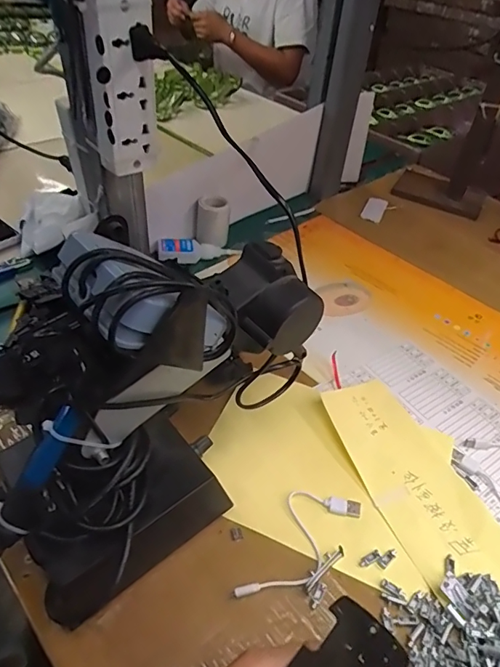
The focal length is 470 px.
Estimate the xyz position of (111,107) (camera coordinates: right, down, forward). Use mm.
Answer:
(-127, -209, 438)

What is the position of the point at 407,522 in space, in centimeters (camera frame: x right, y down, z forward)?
(13.2, 15.9, 39.0)

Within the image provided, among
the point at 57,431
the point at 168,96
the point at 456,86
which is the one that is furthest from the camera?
the point at 456,86

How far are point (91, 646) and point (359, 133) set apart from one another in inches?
29.72

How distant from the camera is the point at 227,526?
380mm

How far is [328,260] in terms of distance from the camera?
66.2cm

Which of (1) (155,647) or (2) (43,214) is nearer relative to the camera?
(1) (155,647)

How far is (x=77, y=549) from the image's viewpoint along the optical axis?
0.30 m

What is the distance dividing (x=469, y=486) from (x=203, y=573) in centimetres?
24.5

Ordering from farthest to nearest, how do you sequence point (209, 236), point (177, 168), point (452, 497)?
point (209, 236)
point (177, 168)
point (452, 497)

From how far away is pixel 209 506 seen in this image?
0.37 metres

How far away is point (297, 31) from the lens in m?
1.40

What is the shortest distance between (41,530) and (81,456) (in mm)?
52

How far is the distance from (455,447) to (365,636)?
238 mm

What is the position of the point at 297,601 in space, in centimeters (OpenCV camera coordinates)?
(3.5, 19.6, 34.2)

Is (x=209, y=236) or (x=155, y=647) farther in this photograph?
(x=209, y=236)

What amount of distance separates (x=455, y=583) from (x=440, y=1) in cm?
267.4

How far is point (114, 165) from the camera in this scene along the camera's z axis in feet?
1.53

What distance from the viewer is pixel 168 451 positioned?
369 millimetres

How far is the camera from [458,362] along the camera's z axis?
0.54 m

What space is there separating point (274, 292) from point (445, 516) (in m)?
0.25

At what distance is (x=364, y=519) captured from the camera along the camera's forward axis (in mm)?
389

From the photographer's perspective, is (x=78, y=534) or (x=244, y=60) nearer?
(x=78, y=534)
